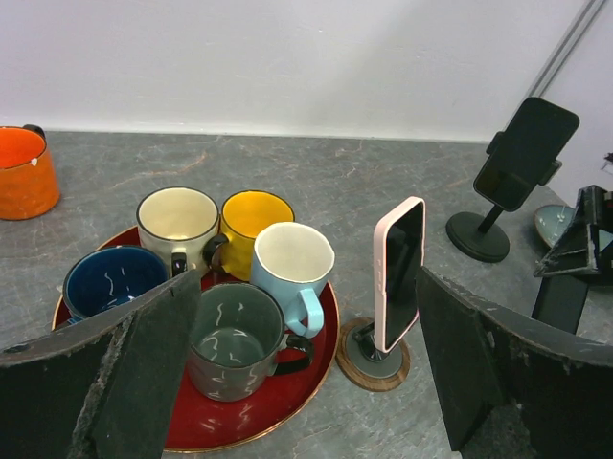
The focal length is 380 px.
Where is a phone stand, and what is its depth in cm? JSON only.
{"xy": [375, 370], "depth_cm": 42.4}
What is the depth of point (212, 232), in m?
0.415
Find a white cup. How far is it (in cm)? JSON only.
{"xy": [177, 217], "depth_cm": 46.0}
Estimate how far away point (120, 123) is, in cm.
66.4
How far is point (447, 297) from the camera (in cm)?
11.4
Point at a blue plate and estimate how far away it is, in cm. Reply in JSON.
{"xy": [552, 219], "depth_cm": 73.4}
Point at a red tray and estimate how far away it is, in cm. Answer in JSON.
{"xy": [205, 425], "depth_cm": 35.0}
